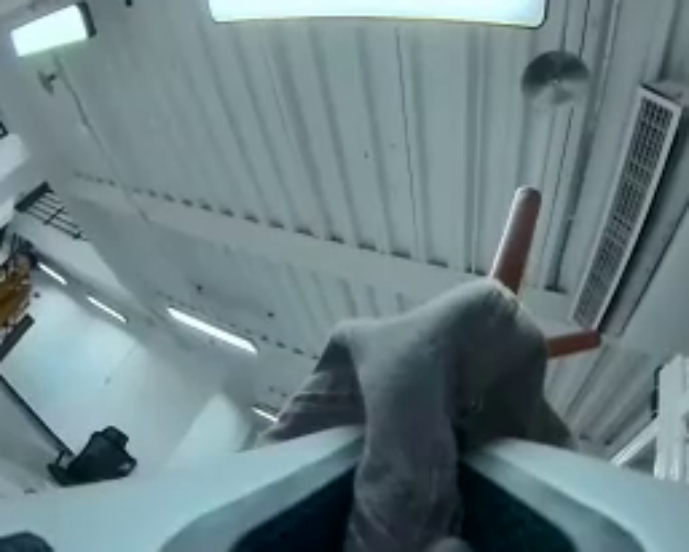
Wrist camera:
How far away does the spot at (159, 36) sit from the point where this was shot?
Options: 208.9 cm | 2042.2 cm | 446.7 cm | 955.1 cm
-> 208.9 cm
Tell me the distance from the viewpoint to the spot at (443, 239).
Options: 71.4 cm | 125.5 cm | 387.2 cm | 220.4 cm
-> 220.4 cm
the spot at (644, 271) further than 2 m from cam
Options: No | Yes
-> No
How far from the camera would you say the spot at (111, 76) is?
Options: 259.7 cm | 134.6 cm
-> 259.7 cm
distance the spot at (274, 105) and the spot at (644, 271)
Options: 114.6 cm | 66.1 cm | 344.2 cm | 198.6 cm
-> 198.6 cm
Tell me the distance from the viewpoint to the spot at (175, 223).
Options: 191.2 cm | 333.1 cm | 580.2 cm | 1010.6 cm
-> 333.1 cm
